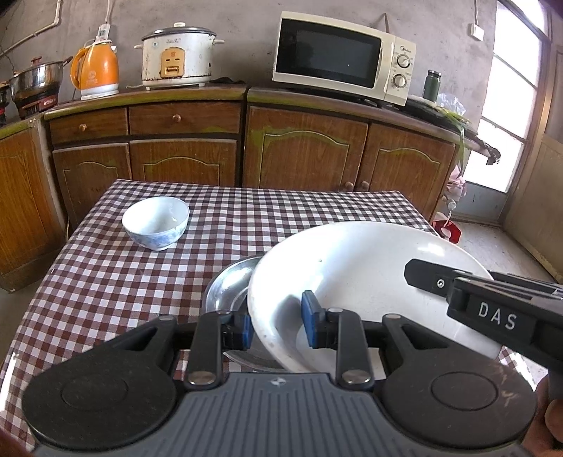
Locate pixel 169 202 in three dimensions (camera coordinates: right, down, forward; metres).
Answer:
(-0.220, -0.074, 0.489)

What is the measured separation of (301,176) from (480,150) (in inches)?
29.98

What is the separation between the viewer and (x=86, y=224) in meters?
0.469

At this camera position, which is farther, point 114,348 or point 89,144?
point 89,144

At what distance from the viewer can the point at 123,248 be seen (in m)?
0.446

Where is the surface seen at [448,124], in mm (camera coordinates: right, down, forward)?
(602, -410, 730)

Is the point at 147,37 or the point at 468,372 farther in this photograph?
the point at 147,37

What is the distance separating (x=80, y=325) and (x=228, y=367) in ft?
0.790

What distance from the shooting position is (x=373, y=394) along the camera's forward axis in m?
0.054

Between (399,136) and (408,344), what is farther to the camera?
(399,136)

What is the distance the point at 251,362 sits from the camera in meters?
0.281

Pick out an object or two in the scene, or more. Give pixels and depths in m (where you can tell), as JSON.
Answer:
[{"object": "rice cooker", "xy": [178, 56], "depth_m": 0.658}, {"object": "microwave", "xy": [343, 58], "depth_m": 0.668}, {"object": "steel pot", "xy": [35, 77]}, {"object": "orange kettle", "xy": [94, 70], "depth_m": 0.625}, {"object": "large white plate", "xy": [355, 278], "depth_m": 0.188}, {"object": "round metal plate", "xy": [231, 287], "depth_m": 0.398}]

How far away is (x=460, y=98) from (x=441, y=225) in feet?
2.519

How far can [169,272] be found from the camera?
1.382ft

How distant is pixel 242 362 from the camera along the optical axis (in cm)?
27.5

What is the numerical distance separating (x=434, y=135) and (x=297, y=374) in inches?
37.40

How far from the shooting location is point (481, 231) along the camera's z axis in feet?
5.420

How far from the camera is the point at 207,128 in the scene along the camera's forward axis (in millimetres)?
727
